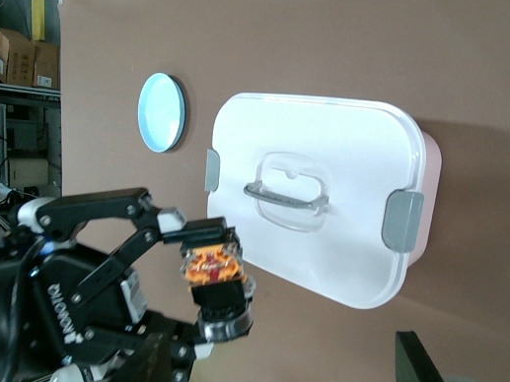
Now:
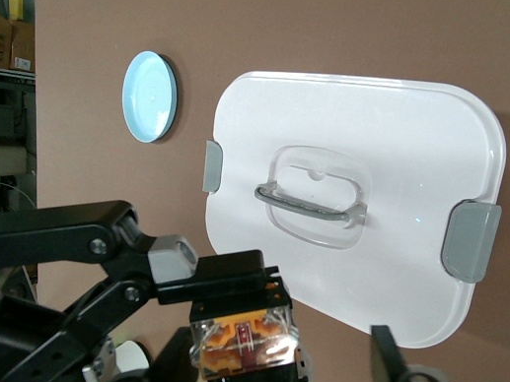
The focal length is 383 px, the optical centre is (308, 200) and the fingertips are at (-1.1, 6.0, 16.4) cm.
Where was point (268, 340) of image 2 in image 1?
[224, 263]
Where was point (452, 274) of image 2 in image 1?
[389, 247]
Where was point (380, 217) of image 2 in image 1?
[338, 205]
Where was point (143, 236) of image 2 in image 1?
[154, 207]
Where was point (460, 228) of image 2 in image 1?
[393, 212]
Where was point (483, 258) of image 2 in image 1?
[411, 234]
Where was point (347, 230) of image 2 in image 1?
[315, 218]
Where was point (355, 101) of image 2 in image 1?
[317, 116]
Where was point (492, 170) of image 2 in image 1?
[415, 167]
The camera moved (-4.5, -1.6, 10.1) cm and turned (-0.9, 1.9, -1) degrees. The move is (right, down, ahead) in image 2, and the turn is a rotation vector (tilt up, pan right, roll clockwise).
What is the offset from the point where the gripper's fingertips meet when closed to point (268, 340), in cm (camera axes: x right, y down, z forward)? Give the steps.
Match in image 1: (224, 263)
Lens distortion: small
Without the rotation = (224, 263) rotated by (0.9, -1.9, 1) degrees = (210, 256)
Shift in y = 256 - 340 = -84 px
Pixels from centre = 256 - 200 = 56 px
Depth = (focal length × move down - pixels from centre × move ahead) / shift = (383 × (-1.6) - 56 × 10.1) / (-84) = (-612.8 - 565.6) / (-84) = -1178.4 / (-84) = 14.0 cm
Right of the camera = (x - centre x) × depth / focal length = (268 - 308) × 14.0 / 383 = -1.5 cm
Down from the camera = (y - centre y) × depth / focal length = (340 - 200) × 14.0 / 383 = 5.1 cm
From the fingertips = (right, down, depth) - fingertips = (-1.5, 5.1, 14.0) - (-1.1, 6.0, 16.4) = (-0.4, -0.9, -2.4) cm
Between the fingers? maybe
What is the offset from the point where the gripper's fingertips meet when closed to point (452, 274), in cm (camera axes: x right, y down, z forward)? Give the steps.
Match in image 1: (389, 247)
Lens distortion: small
Without the rotation = (389, 247) rotated by (0.9, -1.9, 1) degrees = (375, 242)
Shift in x = 375 - 452 = -77 px
Pixels from centre = 375 - 308 = 67 px
Depth = (focal length × move right - pixels from centre × move ahead) / shift = (383 × (-4.5) - 67 × 10.1) / (-77) = (-1723.5 - 676.7) / (-77) = -2400.2 / (-77) = 31.2 cm
Right of the camera = (x - centre x) × depth / focal length = (452 - 308) × 31.2 / 383 = 11.7 cm
Down from the camera = (y - centre y) × depth / focal length = (274 - 200) × 31.2 / 383 = 6.0 cm
From the fingertips = (right, down, depth) - fingertips = (11.7, 6.0, 31.2) - (-1.1, 6.0, 16.4) = (12.8, 0.0, 14.8) cm
Between the fingers? no
